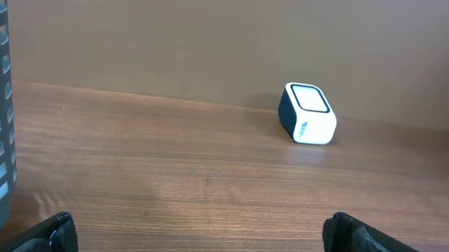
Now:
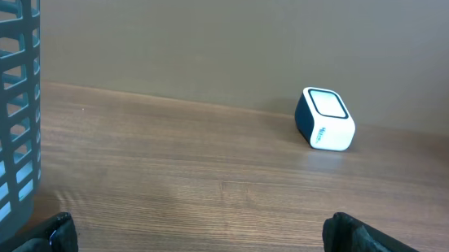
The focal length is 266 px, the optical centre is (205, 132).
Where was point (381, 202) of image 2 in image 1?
[362, 193]
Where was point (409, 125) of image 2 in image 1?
[389, 118]
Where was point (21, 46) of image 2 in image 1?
out of view
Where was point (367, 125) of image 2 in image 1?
[348, 119]
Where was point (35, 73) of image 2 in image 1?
[4, 72]
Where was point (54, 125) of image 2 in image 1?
[32, 126]
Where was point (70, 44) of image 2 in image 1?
[48, 42]
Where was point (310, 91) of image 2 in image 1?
[293, 86]
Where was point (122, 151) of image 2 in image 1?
[104, 151]
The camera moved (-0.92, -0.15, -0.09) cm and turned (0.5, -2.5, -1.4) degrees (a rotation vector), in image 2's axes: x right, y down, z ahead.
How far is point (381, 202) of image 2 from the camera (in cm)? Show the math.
Same point in image 1: (362, 193)
Lens distortion: small
With the camera's turn undone = (362, 193) rotated by (-0.5, 2.5, 1.4) degrees = (377, 201)
Parallax in x = 377 − 381 = -4 px, too small to triangulate
Depth by eye ≈ 41.5 cm
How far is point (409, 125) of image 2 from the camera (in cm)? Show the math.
Same point in image 1: (389, 118)
Lens distortion: small
With the camera's turn undone = (389, 118) rotated by (-0.5, 2.5, 1.4) degrees = (407, 125)
Parallax in x = 407 − 409 = -2 px, too small to triangulate
Depth by eye ≈ 69.7 cm
